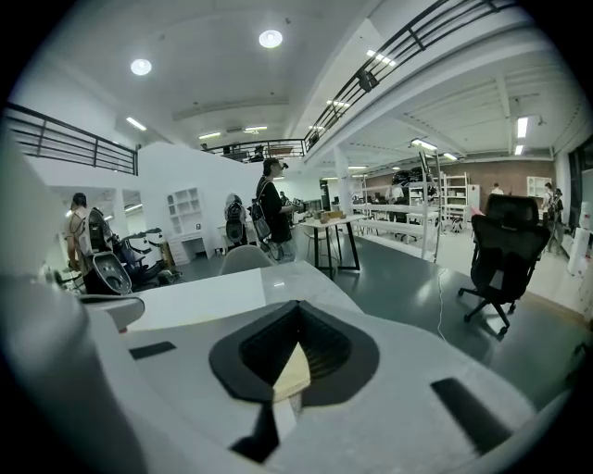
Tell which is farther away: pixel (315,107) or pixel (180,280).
pixel (315,107)
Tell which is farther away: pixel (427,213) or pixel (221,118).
pixel (221,118)
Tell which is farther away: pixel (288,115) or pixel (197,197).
pixel (288,115)
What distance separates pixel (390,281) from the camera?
4.9 ft
